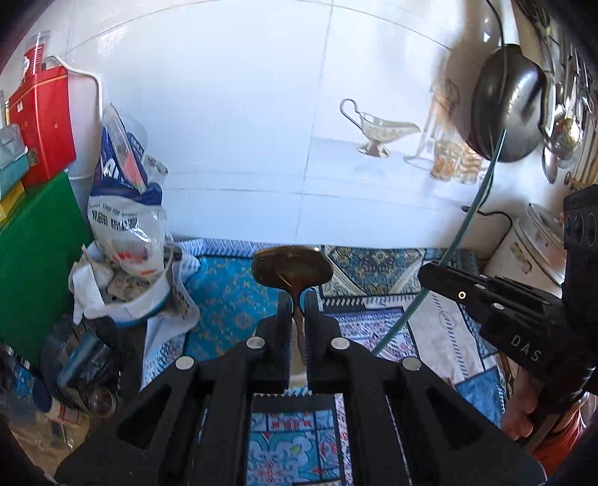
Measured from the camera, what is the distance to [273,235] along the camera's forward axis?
41.2 cm

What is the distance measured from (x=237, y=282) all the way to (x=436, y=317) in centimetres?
41.7

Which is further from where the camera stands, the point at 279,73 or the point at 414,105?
the point at 414,105

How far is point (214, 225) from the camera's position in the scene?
1.269ft

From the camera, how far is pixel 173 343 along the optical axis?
0.306 m

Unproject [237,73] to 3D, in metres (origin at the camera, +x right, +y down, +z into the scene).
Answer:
(-0.080, -0.215, 0.228)

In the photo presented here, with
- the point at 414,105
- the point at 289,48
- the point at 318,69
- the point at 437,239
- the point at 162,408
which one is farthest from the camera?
the point at 437,239

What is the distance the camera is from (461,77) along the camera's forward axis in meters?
0.221

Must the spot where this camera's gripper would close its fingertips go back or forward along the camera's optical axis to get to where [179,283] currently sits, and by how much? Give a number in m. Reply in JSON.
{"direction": "forward", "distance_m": 0.167}

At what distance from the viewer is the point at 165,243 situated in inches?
11.37

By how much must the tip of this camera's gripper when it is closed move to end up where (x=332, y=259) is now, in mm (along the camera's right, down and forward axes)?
(63, 0, 307)

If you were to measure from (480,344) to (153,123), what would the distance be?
2.419 ft

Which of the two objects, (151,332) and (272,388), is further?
(151,332)

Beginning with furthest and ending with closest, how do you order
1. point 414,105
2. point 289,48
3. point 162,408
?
point 414,105 > point 289,48 > point 162,408

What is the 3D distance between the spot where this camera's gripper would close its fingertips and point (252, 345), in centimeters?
5.7

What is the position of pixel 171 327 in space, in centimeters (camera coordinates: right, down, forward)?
(-18.7, 12.6, 28.1)

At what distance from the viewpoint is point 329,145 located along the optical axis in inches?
12.15

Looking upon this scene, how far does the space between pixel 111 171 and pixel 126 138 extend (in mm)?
39

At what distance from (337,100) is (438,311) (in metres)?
0.454

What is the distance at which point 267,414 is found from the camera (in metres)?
0.251

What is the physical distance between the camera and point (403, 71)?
22.9cm

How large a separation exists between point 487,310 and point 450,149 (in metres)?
0.334

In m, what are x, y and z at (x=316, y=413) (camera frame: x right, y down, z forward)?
(0.023, 0.245, 0.260)

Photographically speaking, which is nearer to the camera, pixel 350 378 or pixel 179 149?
pixel 350 378

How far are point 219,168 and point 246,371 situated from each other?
0.313m

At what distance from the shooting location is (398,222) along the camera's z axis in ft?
1.350

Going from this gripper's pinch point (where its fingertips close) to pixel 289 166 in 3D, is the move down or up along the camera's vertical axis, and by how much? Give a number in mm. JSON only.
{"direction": "up", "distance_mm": 145}
